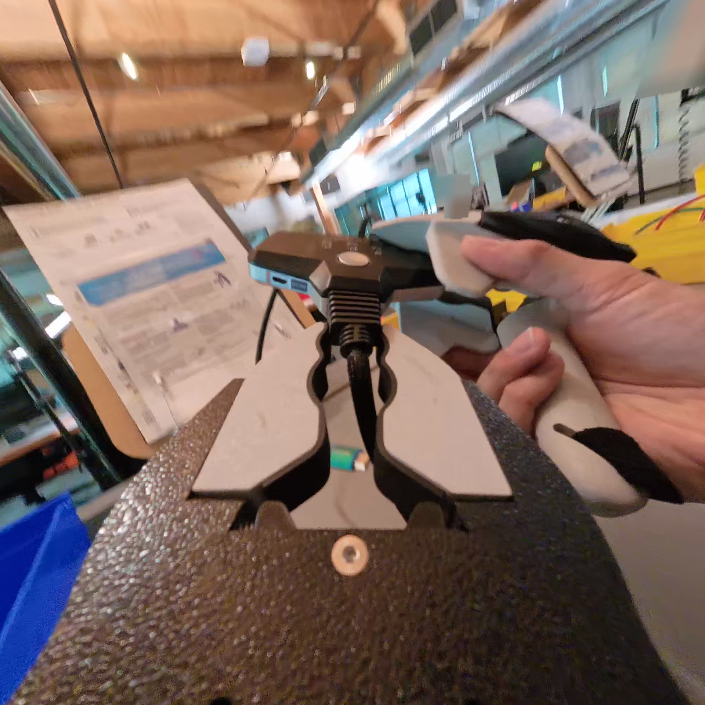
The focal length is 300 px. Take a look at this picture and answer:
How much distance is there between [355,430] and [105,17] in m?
3.801

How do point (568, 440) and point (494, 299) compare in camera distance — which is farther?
point (494, 299)

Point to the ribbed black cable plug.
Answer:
(354, 307)

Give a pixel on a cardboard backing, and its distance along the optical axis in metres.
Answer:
(99, 394), 0.400 metres

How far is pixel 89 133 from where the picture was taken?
323.9 cm

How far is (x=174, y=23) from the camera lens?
2.503 metres

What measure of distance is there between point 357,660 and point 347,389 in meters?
0.557

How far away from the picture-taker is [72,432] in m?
1.330

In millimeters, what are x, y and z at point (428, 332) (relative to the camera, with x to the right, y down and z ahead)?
(44, -12, 170)

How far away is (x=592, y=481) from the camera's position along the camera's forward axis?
0.095 meters

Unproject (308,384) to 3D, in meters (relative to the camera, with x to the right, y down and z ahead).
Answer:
(-0.014, 0.010, 0.091)

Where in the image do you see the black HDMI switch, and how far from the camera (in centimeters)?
(345, 263), 14.1 centimeters

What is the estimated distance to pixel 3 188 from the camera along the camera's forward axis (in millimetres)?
3169

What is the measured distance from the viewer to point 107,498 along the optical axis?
0.529 metres

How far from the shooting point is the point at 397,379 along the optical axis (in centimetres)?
9.3

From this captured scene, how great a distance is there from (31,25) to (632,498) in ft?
12.893

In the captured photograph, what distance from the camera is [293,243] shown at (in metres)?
0.152

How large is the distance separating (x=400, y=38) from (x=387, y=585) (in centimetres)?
534.7

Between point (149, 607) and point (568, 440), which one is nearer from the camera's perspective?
point (149, 607)

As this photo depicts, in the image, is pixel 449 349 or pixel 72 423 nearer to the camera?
pixel 449 349
